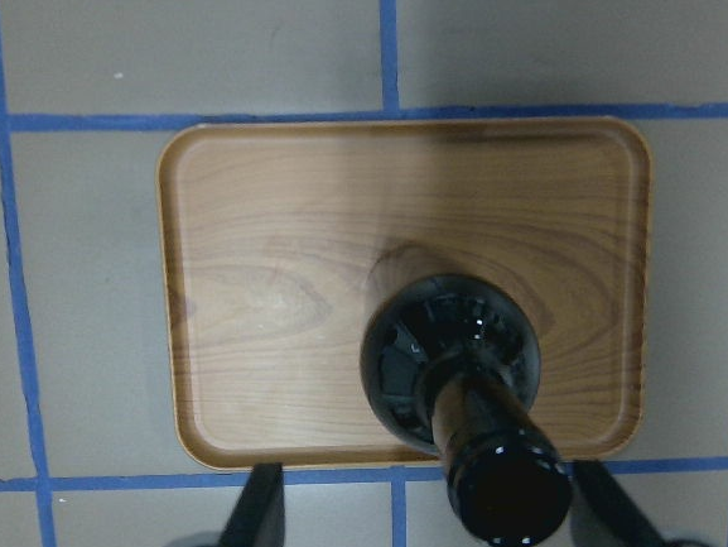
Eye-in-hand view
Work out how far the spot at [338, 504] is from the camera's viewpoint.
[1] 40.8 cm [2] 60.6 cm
1
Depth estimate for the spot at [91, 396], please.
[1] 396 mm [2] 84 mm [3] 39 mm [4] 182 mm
1
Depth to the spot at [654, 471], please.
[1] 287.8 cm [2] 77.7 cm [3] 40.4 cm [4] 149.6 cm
3
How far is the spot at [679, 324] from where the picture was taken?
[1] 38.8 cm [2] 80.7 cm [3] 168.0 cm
1
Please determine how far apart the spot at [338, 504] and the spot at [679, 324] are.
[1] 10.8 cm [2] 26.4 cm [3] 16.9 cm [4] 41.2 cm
2
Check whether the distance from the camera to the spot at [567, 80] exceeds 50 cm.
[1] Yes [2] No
2
